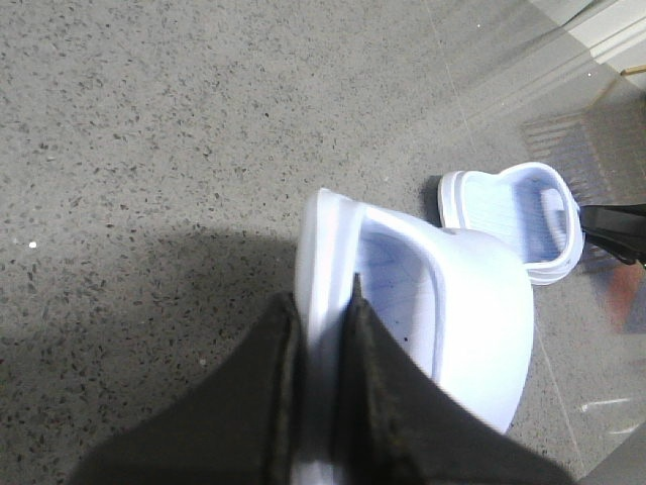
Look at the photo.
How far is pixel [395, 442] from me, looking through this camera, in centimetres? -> 6.5 centimetres or so.
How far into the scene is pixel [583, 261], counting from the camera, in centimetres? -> 56.9 centimetres or so.
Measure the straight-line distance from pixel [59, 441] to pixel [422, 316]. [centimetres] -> Approximately 13.1 centimetres.
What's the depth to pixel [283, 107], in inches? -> About 12.3 inches.
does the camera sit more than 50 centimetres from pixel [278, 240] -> no
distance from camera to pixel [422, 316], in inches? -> 6.7 inches or so.
